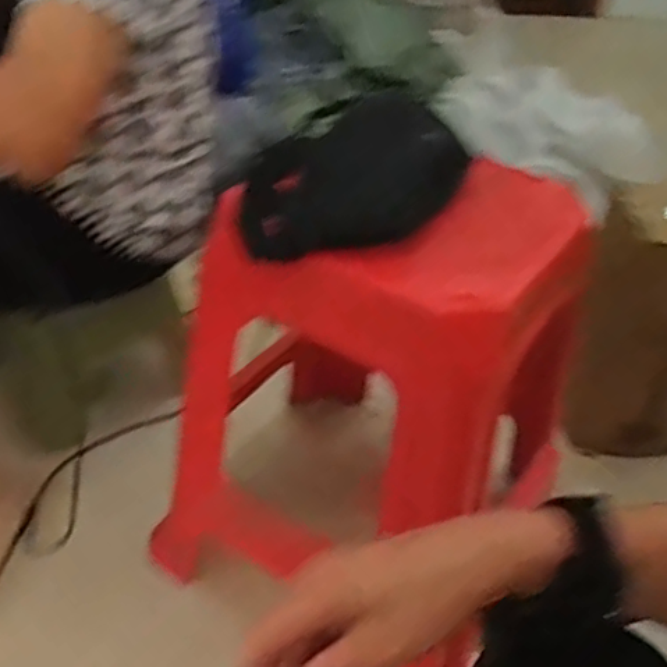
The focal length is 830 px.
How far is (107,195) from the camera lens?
945mm

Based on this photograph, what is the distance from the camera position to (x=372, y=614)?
1.230ft

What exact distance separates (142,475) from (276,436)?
0.827 ft

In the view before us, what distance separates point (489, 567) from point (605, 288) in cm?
64.1

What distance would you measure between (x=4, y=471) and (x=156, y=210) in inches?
14.36

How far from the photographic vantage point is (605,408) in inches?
44.51

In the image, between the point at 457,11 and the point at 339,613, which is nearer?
the point at 339,613

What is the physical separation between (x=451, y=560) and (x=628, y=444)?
88.3cm

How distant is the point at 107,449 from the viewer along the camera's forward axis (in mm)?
1036

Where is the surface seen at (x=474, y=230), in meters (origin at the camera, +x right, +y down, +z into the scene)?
(0.160, -0.117, 0.945)

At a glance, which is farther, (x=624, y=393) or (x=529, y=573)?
(x=624, y=393)

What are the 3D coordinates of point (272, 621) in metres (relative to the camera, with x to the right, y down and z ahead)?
(-0.028, 0.132, 0.383)

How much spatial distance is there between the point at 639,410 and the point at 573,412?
0.10 meters

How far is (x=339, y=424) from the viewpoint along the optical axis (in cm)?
120.2

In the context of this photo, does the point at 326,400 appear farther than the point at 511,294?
Yes

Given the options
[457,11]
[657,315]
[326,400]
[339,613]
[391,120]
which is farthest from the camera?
[457,11]

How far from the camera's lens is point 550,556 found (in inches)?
15.16

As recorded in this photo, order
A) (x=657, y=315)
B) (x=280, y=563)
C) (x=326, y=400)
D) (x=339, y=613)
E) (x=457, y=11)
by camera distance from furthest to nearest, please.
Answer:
(x=457, y=11) → (x=326, y=400) → (x=657, y=315) → (x=280, y=563) → (x=339, y=613)

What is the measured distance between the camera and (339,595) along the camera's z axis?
373mm

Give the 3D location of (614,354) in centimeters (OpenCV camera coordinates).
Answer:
(35.3, 2.6, 104.0)

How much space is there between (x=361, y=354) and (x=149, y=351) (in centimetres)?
51.5

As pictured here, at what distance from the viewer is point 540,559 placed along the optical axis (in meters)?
0.39

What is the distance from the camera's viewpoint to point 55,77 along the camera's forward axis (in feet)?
2.52
